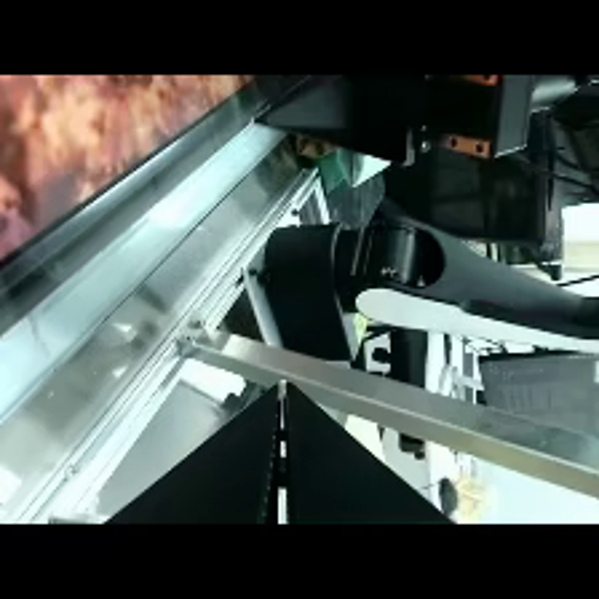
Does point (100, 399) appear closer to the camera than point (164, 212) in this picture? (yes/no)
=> Yes.
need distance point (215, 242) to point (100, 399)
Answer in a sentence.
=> Going straight from point (215, 242) to point (100, 399) covers 205 millimetres.
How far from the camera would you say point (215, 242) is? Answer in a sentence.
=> In this image, the depth of point (215, 242) is roughly 580 millimetres.
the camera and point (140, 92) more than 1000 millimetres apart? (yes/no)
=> No.
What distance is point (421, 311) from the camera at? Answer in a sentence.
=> In this image, the depth of point (421, 311) is roughly 606 millimetres.
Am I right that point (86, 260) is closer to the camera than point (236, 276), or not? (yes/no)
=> Yes.
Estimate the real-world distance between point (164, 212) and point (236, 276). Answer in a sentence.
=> The 3D distance between point (164, 212) and point (236, 276) comes to 103 millimetres.
